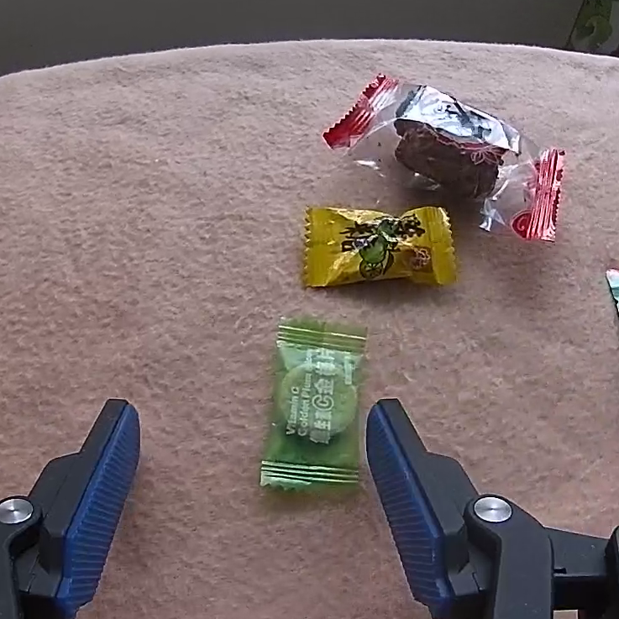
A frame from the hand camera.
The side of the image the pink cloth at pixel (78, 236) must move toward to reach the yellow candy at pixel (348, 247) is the right.
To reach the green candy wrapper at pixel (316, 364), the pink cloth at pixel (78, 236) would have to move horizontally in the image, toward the right.
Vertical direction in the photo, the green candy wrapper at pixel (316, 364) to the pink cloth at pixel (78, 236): up.
